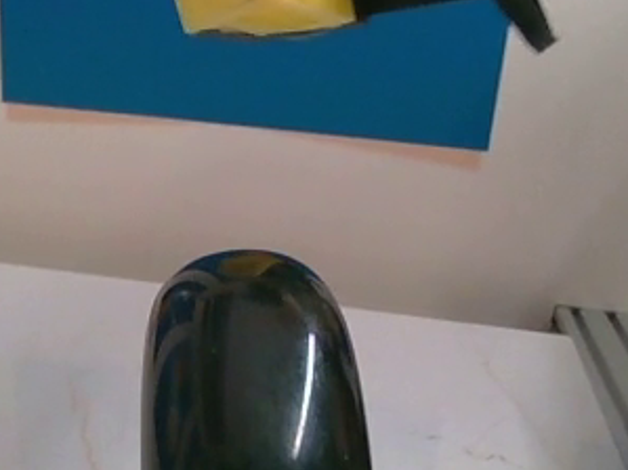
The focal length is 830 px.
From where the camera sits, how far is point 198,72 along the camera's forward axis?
68.3cm

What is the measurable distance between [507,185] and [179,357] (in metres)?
0.64

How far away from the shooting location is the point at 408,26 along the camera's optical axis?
65.6cm

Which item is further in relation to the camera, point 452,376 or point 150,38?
point 150,38

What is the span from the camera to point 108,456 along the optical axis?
0.44 meters

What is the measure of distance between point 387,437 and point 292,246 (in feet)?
0.88

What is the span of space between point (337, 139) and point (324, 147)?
0.01m

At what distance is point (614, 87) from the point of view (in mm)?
657

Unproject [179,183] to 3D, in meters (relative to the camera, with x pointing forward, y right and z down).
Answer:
(0.711, -0.117, -0.044)

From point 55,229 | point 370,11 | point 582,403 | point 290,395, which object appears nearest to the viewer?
point 290,395

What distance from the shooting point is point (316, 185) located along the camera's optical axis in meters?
0.70

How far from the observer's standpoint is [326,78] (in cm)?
67.5

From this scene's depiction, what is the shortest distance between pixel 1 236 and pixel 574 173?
1.649 feet

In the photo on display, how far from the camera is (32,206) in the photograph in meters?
0.73

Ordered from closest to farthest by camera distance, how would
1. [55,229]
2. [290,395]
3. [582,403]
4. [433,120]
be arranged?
[290,395], [582,403], [433,120], [55,229]

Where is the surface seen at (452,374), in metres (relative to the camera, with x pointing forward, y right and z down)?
(0.572, 0.095, 0.096)

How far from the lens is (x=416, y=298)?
0.72 m

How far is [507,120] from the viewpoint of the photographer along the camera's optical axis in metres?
0.67

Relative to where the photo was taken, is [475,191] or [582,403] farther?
[475,191]

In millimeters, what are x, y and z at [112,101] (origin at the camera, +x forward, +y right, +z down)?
(698, -172, -113)

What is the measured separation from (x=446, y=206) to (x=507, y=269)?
76mm

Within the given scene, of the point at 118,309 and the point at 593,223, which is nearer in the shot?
the point at 118,309

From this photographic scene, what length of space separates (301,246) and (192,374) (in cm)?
65.8
